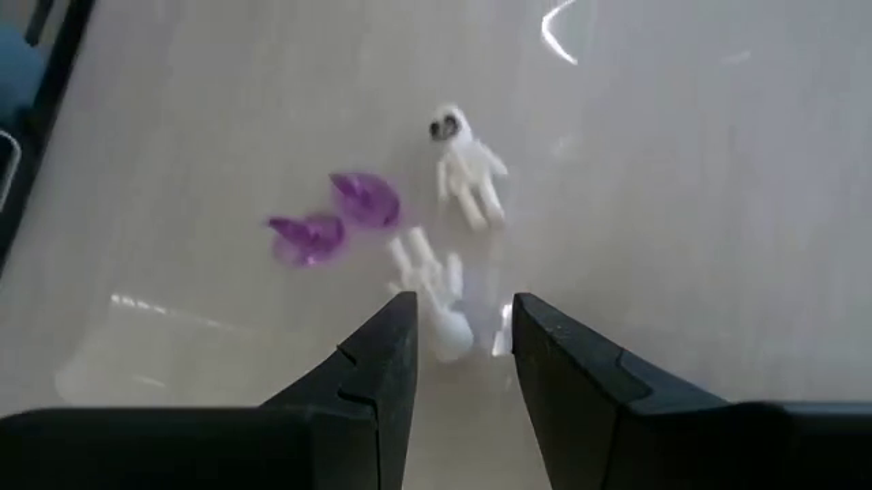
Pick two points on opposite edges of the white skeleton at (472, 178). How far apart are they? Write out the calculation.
Actual span ≈ 3.4 cm
Endpoints: (463, 112), (479, 229)
Span in the image = √((479 - 463)² + (229 - 112)²) = 118 px
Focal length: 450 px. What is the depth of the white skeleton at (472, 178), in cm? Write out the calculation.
Distance = focal length · actual span / span in the image = 450 · 3.4 / 118 = 13.0 cm
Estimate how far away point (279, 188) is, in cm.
14.2
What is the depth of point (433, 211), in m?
0.126
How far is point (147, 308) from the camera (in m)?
0.146
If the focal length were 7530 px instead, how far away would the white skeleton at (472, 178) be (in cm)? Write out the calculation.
Distance = focal length · actual span / span in the image = 7530 · 3.4 / 118 = 217.0 cm
